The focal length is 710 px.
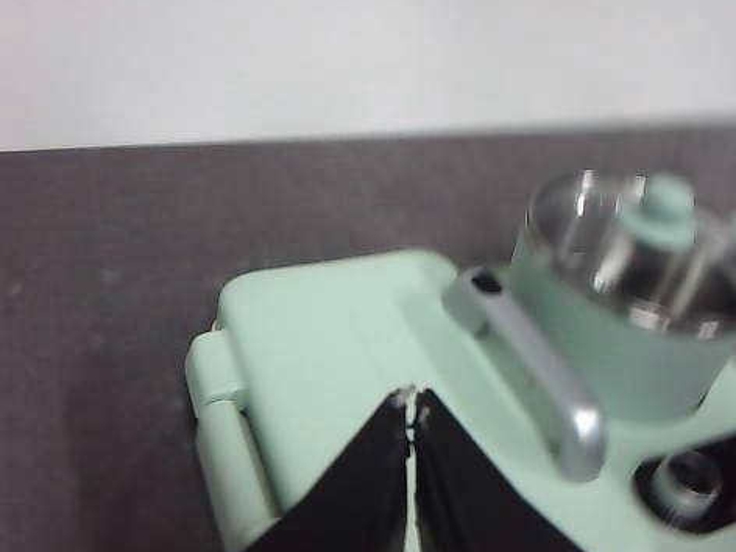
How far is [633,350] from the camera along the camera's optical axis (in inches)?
16.15

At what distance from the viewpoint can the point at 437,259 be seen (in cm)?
50.7

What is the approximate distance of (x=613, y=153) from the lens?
2.852ft

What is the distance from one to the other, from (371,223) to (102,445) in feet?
1.043

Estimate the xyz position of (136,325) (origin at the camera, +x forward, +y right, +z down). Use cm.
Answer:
(53.3, -16.9, 3.5)

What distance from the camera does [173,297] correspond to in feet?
1.840

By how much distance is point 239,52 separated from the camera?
0.700 meters

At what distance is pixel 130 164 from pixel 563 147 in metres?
0.504

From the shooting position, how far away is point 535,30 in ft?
2.667

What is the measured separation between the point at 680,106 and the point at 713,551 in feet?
2.525

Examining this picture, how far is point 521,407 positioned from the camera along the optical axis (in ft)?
1.312

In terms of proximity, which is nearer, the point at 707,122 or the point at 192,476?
the point at 192,476

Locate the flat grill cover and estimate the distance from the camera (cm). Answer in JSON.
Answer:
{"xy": [329, 354], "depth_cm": 41.4}

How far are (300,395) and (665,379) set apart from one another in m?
0.219

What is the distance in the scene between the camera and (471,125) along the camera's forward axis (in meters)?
0.868

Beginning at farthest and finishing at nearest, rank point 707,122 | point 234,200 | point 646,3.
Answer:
point 707,122, point 646,3, point 234,200

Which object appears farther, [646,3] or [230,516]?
[646,3]

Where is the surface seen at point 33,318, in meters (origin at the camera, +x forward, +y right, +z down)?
(0.522, -0.236, 0.030)
